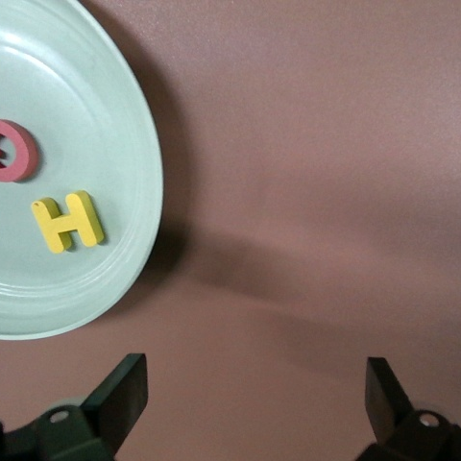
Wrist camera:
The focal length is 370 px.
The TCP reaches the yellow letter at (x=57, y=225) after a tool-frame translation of eleven centimetres left, six centimetres up and five centimetres forward.
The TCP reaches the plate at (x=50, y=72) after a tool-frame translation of eleven centimetres left, fourteen centimetres up and four centimetres forward.
